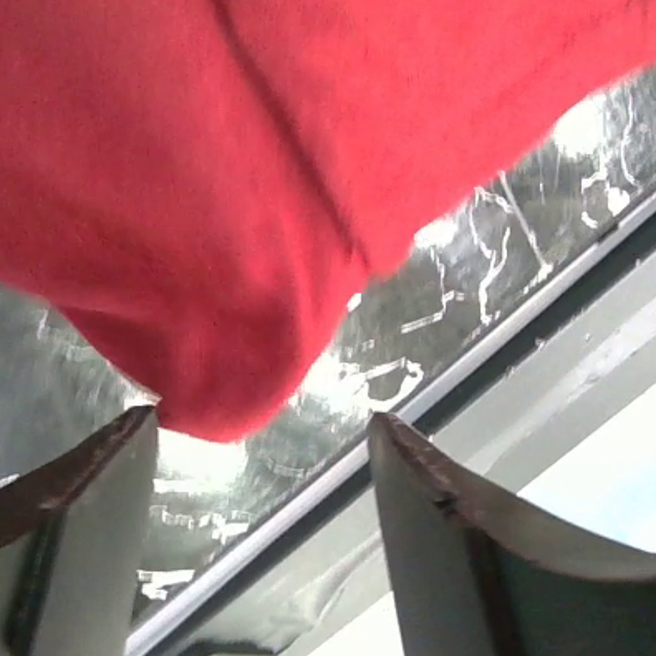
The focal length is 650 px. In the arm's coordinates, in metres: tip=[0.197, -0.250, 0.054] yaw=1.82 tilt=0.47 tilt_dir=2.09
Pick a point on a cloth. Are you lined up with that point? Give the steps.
Cloth: at (186, 138)
Where the gripper would land: (217, 349)
Offset right in the picture ≈ -0.001 m
Offset up in the picture ≈ 0.055 m
Picture right, in the arm's axes = (cos(yaw), sin(yaw)) = (cos(1.82), sin(1.82)) = (-0.247, 0.969)
Picture up, in the arm's axes = (-sin(yaw), cos(yaw)) = (-0.969, -0.247)
Move = offset right × picture right + offset up × picture up = -0.001 × (-0.247, 0.969) + 0.055 × (-0.969, -0.247) = (-0.053, -0.015) m
Target = tip + move = (0.197, -0.250) + (-0.053, -0.015) = (0.144, -0.265) m
Distance to move = √((-0.053)² + (-0.015)²) = 0.055 m
Lined up (within 0.02 m)? 0.055 ≥ 0.02, so no
